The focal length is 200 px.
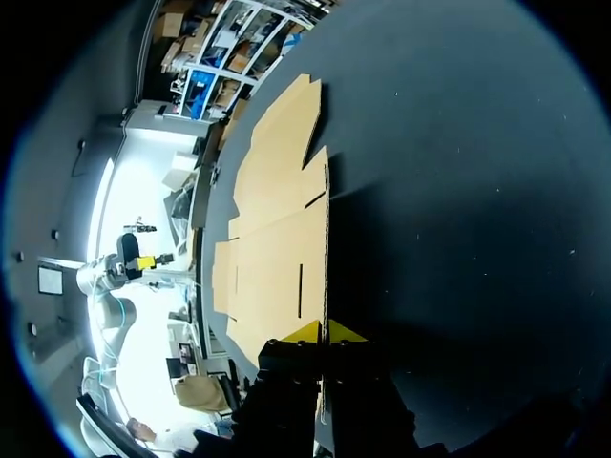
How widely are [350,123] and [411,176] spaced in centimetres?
7.6

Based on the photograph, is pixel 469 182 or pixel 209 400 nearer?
pixel 469 182

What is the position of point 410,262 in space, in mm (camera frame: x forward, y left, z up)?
(96, -47, -10)

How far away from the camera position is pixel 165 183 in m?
2.462

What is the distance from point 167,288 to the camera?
88.51 inches

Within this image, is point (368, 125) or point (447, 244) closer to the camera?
point (447, 244)

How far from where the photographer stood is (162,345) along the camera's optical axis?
207.6 cm

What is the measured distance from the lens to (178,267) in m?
2.478

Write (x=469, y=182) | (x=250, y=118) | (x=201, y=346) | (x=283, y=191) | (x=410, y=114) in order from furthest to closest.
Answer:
(x=201, y=346) → (x=250, y=118) → (x=283, y=191) → (x=410, y=114) → (x=469, y=182)

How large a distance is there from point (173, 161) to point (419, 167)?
141.27 inches

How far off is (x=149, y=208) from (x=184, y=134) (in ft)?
4.588

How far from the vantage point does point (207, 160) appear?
1.771 metres

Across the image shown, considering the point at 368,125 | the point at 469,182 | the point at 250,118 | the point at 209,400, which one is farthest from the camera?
the point at 209,400

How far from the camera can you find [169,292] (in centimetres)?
229.9

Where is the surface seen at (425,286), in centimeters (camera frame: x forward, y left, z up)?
(8.8, -5.2, -2.1)

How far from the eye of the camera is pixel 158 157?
2371mm

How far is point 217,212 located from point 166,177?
312.0cm

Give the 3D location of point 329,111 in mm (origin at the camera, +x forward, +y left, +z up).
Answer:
(162, -9, 127)

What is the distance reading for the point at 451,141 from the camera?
3.14 inches

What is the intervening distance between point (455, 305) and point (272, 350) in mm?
83

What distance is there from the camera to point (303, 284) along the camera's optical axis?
149 millimetres

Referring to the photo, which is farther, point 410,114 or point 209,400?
point 209,400

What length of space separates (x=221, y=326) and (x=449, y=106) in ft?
1.777
